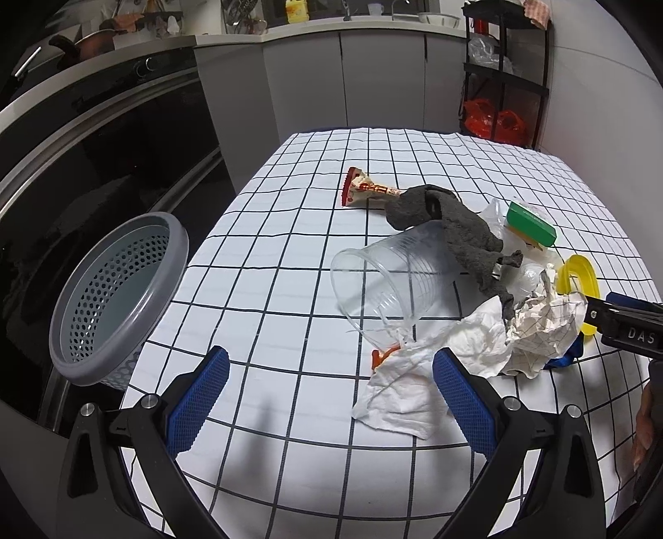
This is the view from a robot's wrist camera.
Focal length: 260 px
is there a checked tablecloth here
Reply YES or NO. YES
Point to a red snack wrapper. 365,191
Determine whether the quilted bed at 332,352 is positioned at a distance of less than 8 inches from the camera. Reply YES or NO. Not found
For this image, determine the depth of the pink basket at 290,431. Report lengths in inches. Not in this picture
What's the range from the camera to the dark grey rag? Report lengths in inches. 6.3 inches
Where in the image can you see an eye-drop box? Not found
